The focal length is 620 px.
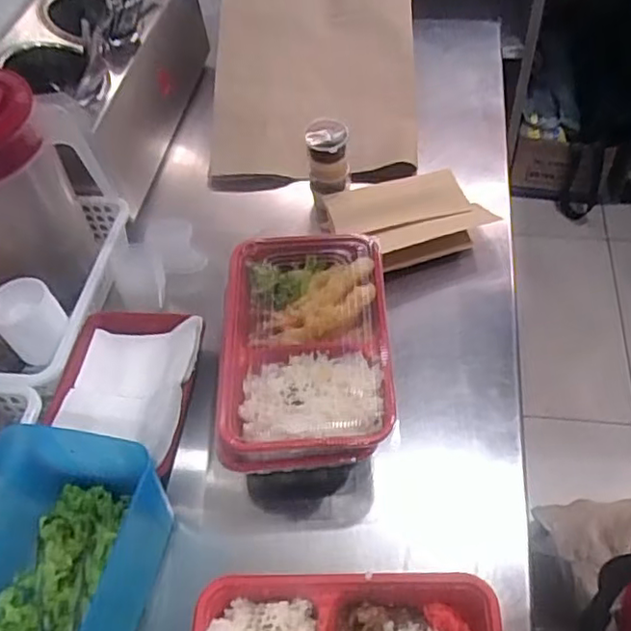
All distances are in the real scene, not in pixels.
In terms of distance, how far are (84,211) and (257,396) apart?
1.136ft

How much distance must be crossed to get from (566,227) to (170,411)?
1446mm

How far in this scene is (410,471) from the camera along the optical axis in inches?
21.75

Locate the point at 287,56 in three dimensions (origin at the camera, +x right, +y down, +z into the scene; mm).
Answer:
(-37, -357, 875)

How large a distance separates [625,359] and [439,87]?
0.894 meters

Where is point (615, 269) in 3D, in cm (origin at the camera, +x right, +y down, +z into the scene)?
(78.0, -12.0, 157.1)

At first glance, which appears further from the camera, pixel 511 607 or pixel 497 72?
pixel 497 72

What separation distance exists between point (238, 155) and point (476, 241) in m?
0.317

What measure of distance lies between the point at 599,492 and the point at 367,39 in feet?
3.301

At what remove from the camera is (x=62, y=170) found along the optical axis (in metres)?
0.639

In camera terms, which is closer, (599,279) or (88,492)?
(88,492)

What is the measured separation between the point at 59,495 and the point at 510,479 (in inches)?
15.47

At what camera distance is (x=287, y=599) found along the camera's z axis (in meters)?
0.466

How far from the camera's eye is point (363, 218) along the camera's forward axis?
699mm

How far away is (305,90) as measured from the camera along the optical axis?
876 mm

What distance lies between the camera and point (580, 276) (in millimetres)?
1570

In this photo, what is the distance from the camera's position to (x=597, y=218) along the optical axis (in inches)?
66.90

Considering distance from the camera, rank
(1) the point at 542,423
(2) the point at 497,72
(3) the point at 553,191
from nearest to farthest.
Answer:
(2) the point at 497,72 < (1) the point at 542,423 < (3) the point at 553,191

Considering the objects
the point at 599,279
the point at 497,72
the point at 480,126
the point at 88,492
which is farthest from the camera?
the point at 599,279

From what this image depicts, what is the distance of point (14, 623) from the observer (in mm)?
477

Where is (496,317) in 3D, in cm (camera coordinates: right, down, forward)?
(19.3, 0.2, 64.9)

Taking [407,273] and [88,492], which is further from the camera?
[407,273]

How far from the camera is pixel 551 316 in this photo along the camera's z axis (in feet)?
4.949
